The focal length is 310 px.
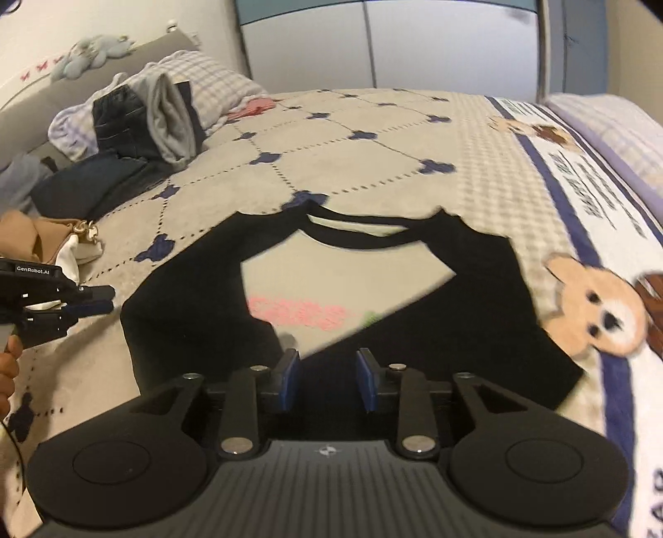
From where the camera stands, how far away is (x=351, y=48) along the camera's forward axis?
1260 mm

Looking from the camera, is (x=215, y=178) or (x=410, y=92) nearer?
(x=215, y=178)

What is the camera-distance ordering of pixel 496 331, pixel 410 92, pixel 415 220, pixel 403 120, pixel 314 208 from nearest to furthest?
pixel 496 331 → pixel 415 220 → pixel 314 208 → pixel 403 120 → pixel 410 92

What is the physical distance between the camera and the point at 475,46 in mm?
1021

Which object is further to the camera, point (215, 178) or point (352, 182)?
point (215, 178)

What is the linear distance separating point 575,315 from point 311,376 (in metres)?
0.223

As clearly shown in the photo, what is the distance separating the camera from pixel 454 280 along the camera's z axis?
0.778ft

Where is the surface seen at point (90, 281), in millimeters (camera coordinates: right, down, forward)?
(-332, 0, 339)

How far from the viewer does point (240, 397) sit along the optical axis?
7.9 centimetres

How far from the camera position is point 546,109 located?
28.83 inches

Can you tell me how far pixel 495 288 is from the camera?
219 mm

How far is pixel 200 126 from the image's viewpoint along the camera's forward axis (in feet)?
2.106

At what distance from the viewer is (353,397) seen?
0.180 meters

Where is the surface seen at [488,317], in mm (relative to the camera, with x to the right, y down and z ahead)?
(119, 27, 204)

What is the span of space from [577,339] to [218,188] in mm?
518

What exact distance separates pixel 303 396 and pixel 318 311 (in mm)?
77

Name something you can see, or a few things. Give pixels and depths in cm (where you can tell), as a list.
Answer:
- checked pillow [207,87]: 78.4 cm
- small blue soft toy [91,49]
